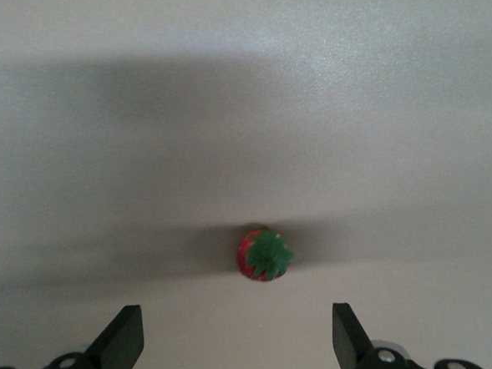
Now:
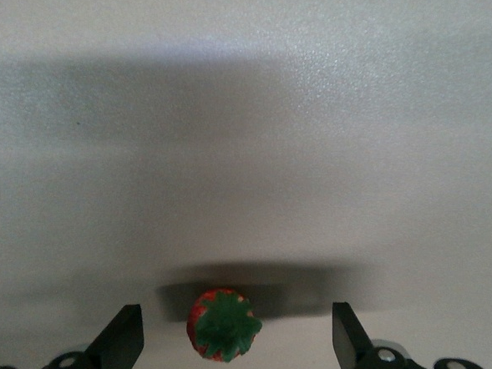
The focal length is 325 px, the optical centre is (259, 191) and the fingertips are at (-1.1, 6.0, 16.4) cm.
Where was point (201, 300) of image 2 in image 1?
[247, 236]
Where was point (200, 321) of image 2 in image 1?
[249, 249]
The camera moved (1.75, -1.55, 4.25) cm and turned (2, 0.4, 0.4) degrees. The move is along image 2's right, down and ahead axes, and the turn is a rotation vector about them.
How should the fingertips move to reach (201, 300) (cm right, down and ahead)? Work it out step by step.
In image 1: (247, 236)
Lens distortion: small
With the camera's turn undone = (247, 236) rotated by (-2, -0.4, -0.4) degrees = (245, 248)
Disparity in y = 248 - 300 = -52 px
Pixels from centre = 248 - 191 = 57 px
Depth = (focal length · move down - pixels from centre · move ahead) / disparity = (325 · (-1.55) - 57 · 4.25) / (-52) = (-503.75 - 242.25) / (-52) = -746 / (-52) = 14.3 cm
Right of the camera = (x - centre x) · depth / focal length = (201 - 259) · 14.3 / 325 = -2.6 cm
Down from the camera = (y - centre y) · depth / focal length = (300 - 191) · 14.3 / 325 = 4.8 cm
Offset = (right, down, depth) - fingertips = (-2.6, 4.8, 14.3) - (-1.1, 6.0, 16.4) = (-1.5, -1.2, -2.1) cm
Between the fingers? maybe
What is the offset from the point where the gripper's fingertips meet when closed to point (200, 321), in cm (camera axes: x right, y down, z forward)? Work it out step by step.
In image 1: (249, 249)
Lens distortion: small
With the camera's turn undone = (249, 249) rotated by (-2, -0.4, -0.4) degrees = (247, 261)
Disparity in y = 261 - 321 = -60 px
Pixels from centre = 261 - 191 = 70 px
Depth = (focal length · move down - pixels from centre · move ahead) / disparity = (325 · (-1.55) - 70 · 4.25) / (-60) = (-503.75 - 297.5) / (-60) = -801.25 / (-60) = 13.4 cm
Right of the camera = (x - centre x) · depth / focal length = (200 - 259) · 13.4 / 325 = -2.4 cm
Down from the camera = (y - centre y) · depth / focal length = (321 - 191) · 13.4 / 325 = 5.4 cm
Offset = (right, down, depth) - fingertips = (-2.4, 5.4, 13.4) - (-1.1, 6.0, 16.4) = (-1.3, -0.6, -3.0) cm
Between the fingers? maybe
